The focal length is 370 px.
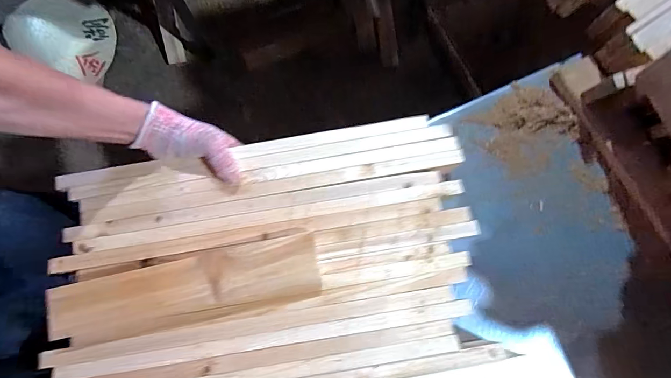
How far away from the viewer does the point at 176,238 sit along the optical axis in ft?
1.515

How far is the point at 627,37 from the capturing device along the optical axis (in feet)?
1.633

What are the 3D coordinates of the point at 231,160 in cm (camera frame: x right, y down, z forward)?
(-13.2, -3.7, 46.6)

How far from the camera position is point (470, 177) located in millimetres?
500

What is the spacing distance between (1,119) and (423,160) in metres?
0.466

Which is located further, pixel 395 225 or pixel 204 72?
pixel 204 72

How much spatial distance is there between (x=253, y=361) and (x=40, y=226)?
51.1cm

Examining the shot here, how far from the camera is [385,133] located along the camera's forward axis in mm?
488

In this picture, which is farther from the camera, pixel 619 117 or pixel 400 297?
pixel 619 117

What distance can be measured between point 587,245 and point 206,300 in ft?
1.712

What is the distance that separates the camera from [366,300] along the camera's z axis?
1.466 ft

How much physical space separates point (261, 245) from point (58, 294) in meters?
0.240

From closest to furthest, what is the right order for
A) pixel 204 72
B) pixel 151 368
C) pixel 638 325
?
pixel 151 368, pixel 638 325, pixel 204 72

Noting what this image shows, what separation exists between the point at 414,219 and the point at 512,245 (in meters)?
0.164

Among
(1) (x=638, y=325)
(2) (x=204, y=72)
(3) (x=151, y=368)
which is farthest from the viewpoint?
(2) (x=204, y=72)

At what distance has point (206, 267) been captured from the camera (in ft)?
1.423

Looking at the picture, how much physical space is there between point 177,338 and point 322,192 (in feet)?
0.810

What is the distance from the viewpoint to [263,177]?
1.568 ft

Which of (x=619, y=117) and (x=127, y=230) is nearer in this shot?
(x=127, y=230)

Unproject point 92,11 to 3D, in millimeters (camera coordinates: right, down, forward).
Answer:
(-817, -595, 1230)

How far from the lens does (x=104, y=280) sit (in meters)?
0.434

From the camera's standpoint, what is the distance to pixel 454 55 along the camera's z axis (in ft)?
4.183

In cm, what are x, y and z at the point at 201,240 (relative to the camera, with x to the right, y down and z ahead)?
(-16.8, 6.5, 46.1)
